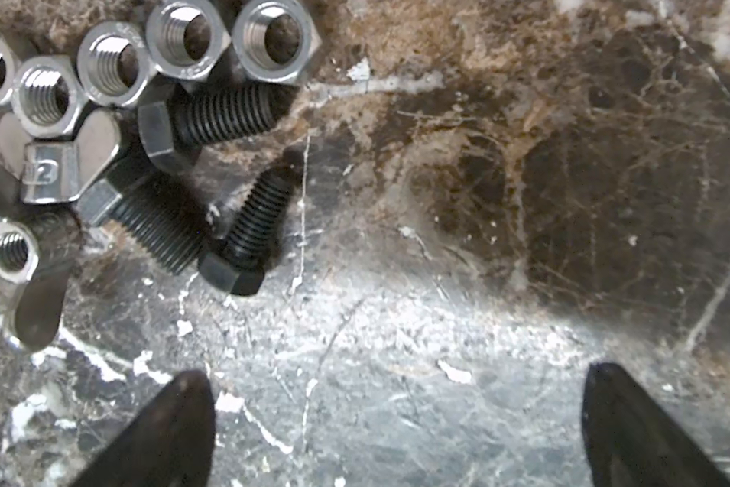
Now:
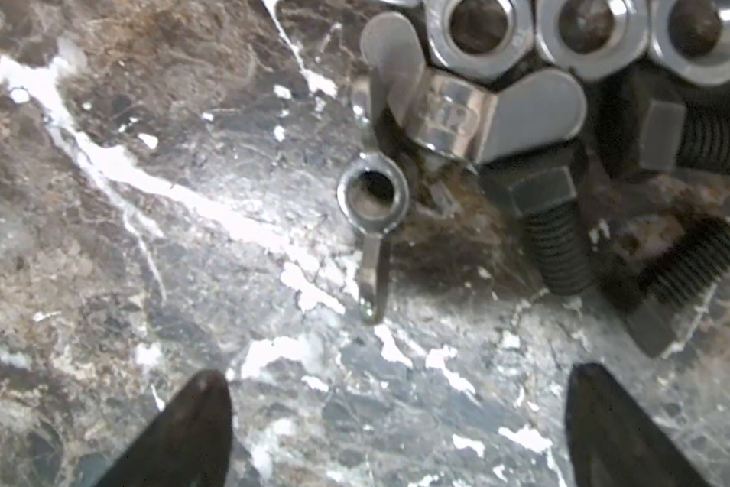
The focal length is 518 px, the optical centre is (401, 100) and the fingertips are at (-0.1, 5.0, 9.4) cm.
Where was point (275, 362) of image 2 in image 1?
[32, 417]
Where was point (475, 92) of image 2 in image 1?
[60, 148]
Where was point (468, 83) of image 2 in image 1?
[55, 143]
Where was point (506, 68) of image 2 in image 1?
[73, 122]
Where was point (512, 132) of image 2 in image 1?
[89, 166]
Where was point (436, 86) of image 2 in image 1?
[30, 155]
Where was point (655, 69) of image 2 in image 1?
[163, 81]
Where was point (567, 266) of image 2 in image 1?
[157, 252]
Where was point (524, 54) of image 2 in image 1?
[82, 106]
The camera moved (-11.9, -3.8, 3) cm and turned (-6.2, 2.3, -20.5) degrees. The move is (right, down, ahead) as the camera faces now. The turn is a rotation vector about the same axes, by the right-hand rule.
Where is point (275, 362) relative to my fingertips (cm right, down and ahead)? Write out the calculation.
Match in image 1: (32, 417)
Lens distortion: small
Corrected for the turn = (32, 417) rotated by (6.2, -2.3, 20.5) degrees = (-61, 207)
Disparity in x = -61 − 275 = -336 px
Pixels from centre = -61 − 401 = -462 px
Depth = (focal length × move right − pixels from centre × move ahead) ÷ disparity = (518 × (-11.9) − (-462) × 3) ÷ (-336) = (-6164.2 − (-1386)) ÷ (-336) = -4778.2 ÷ (-336) = 14.2 cm
Right of the camera ≈ -3.5 cm
Down from the camera ≈ 6.7 cm
Offset = (right, down, depth) − fingertips = (-3.5, 6.7, 14.2) − (-0.1, 5.0, 9.4) = (-3.4, 1.7, 4.8) cm
Is that point where the fingertips would close? no
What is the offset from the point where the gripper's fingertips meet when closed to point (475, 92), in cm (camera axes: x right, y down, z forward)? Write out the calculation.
Match in image 1: (60, 148)
Lens distortion: small
Corrected for the turn = (60, 148) rotated by (6.2, -2.3, 20.5) degrees = (42, -37)
Disparity in x = 42 − 475 = -433 px
Pixels from centre = 42 − 401 = -359 px
Depth = (focal length × move right − pixels from centre × move ahead) ÷ disparity = (518 × (-11.9) − (-359) × 3) ÷ (-433) = (-6164.2 − (-1077)) ÷ (-433) = -5087.2 ÷ (-433) = 11.7 cm
Right of the camera = (x − centre x) × depth ÷ focal length = (475 − 401) × 11.7 ÷ 518 = 1.7 cm
Down from the camera = (y − centre y) × depth ÷ focal length = (92 − 100) × 11.7 ÷ 518 = -0.2 cm
Offset = (right, down, depth) − fingertips = (1.7, -0.2, 11.7) − (-0.1, 5.0, 9.4) = (1.8, -5.2, 2.3) cm
Is that point where the fingertips would close? no
